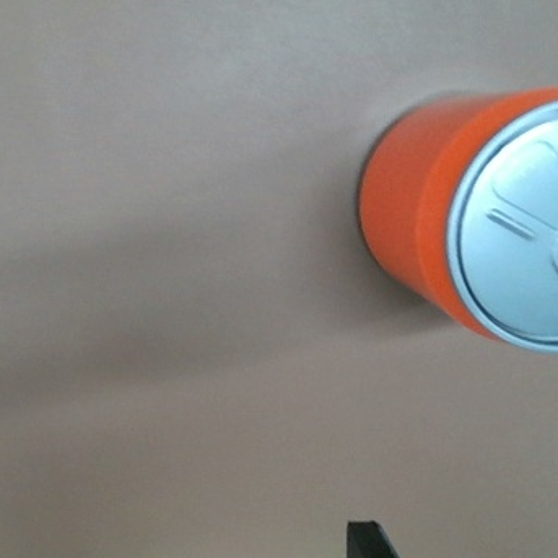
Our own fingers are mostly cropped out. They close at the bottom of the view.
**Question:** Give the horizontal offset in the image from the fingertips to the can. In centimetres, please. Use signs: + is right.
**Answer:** 22.8

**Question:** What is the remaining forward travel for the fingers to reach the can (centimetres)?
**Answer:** 24.0

